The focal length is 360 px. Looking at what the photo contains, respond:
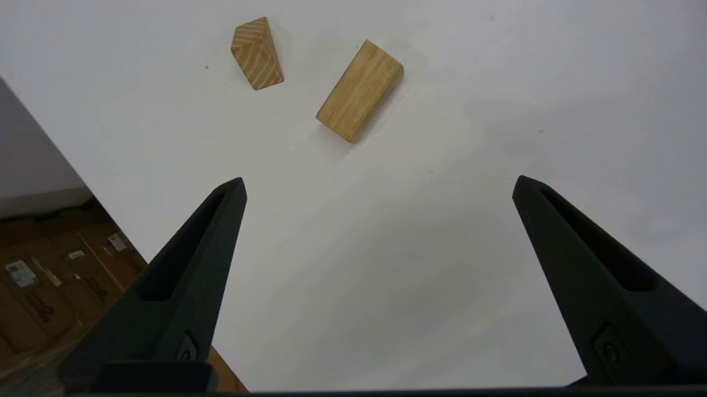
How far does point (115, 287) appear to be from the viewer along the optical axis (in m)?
0.975

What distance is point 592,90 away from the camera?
9.30 inches

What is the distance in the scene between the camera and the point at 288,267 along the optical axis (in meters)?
0.286

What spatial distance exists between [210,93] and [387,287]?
0.665ft

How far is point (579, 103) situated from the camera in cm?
23.8

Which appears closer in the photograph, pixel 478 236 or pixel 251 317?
pixel 478 236

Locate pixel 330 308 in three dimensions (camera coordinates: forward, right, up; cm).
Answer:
(28.6, -2.3, -8.4)

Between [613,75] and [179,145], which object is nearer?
[613,75]

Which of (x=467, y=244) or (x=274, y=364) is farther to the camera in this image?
(x=274, y=364)

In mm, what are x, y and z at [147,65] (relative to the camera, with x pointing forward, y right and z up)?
(276, -165, 108)

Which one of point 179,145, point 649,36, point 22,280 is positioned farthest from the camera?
point 22,280

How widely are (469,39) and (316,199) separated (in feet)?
0.513

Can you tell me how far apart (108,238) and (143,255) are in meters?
0.947

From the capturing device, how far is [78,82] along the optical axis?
0.286 metres

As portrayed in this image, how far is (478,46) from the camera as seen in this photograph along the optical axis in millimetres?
242

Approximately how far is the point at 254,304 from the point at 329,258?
0.077 metres

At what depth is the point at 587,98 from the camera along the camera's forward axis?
0.778 feet

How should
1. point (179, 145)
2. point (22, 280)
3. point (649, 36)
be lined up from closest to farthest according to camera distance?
point (649, 36) < point (179, 145) < point (22, 280)

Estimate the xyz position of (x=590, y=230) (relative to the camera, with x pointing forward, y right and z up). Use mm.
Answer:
(94, 62, -7)

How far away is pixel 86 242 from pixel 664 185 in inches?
48.15

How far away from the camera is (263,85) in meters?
0.264

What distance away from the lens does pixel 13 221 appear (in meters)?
0.848

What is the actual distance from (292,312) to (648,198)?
27.4 cm
